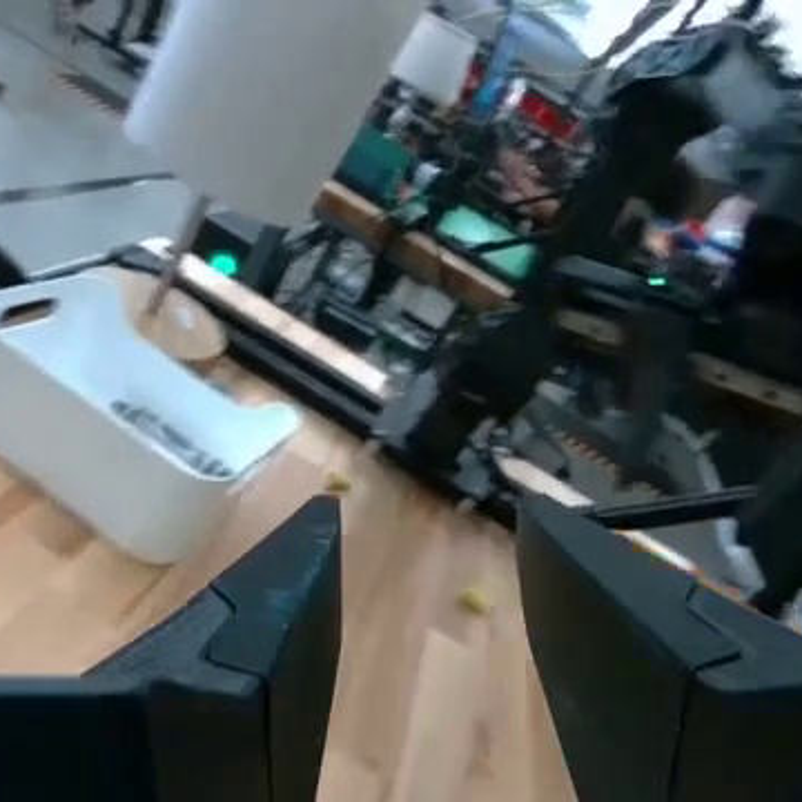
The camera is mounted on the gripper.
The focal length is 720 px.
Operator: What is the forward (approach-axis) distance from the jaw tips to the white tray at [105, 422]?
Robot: It's 285 mm.
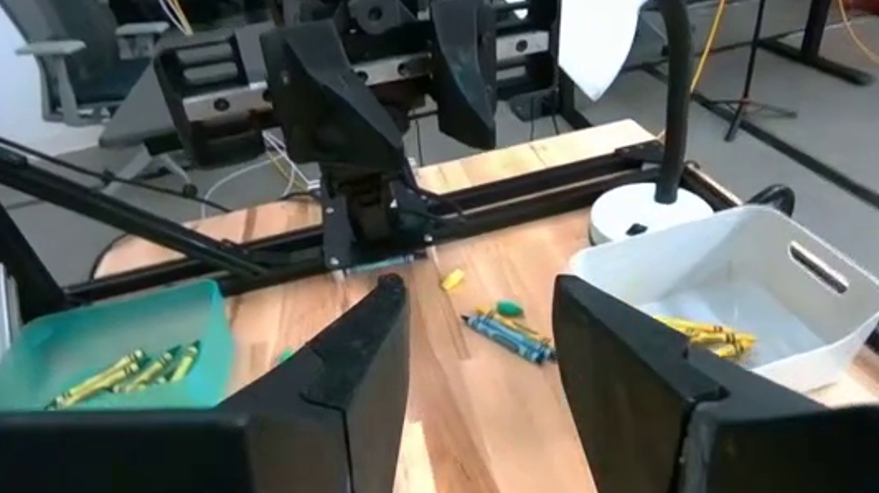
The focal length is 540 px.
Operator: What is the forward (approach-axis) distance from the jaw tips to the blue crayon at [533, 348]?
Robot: It's 296 mm.
